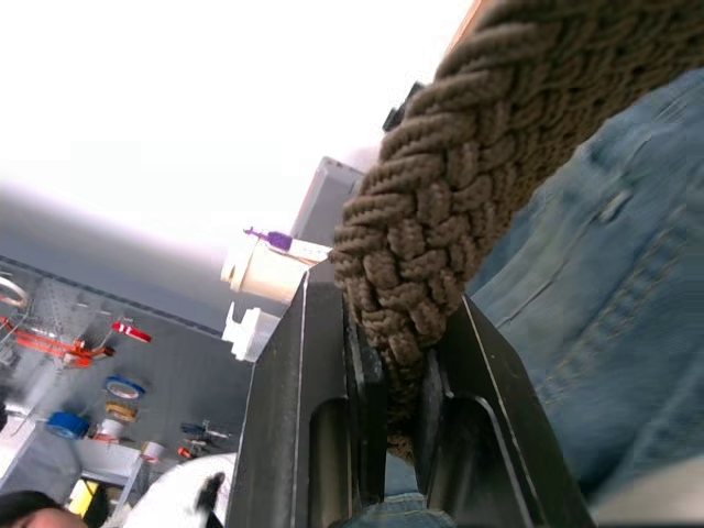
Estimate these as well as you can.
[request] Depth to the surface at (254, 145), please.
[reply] ~29.5 inches
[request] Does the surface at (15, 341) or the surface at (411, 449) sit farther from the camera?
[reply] the surface at (15, 341)
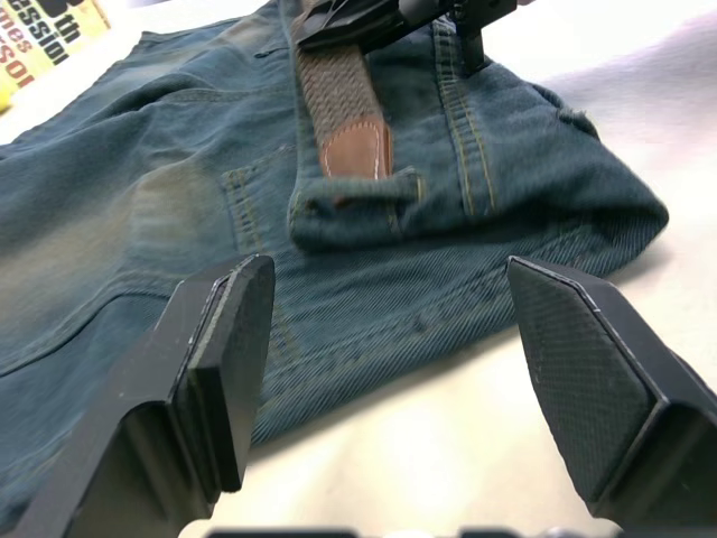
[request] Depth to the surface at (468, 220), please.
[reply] ~6.4 inches
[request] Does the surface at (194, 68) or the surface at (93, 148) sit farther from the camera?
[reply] the surface at (194, 68)
